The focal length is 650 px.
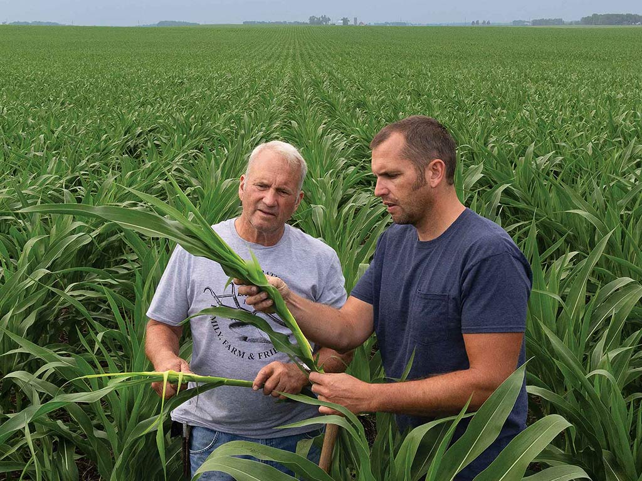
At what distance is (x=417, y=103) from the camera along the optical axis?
967 cm

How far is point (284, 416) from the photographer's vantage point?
191 centimetres

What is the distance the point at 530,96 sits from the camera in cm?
1112

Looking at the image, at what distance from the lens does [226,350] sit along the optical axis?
1.88 m

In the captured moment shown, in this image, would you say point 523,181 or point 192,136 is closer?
point 523,181

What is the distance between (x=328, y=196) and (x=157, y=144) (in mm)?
4196

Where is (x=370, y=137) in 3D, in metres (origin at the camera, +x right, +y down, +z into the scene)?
(0.52, -1.08, 6.85)

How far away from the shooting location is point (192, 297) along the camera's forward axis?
191cm

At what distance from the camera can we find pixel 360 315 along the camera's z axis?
190 cm

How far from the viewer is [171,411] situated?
1938mm

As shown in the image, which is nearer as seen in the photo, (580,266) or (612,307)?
(612,307)

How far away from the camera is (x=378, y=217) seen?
13.8 feet

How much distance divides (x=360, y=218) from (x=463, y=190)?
684 mm

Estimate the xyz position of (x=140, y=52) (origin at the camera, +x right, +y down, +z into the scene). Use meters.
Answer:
(-8.93, -9.30, 32.25)

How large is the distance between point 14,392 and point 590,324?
235 cm

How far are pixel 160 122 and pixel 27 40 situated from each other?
141 feet

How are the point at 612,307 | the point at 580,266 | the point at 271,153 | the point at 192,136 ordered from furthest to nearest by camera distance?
1. the point at 192,136
2. the point at 580,266
3. the point at 612,307
4. the point at 271,153

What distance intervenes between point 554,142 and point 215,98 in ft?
22.3

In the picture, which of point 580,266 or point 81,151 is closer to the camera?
point 580,266

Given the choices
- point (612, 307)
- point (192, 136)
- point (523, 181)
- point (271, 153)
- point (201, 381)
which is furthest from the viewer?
point (192, 136)

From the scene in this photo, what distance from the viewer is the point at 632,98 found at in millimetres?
10859

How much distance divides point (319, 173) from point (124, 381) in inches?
144

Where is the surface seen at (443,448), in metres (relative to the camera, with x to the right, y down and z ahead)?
(0.24, 0.40, 1.26)
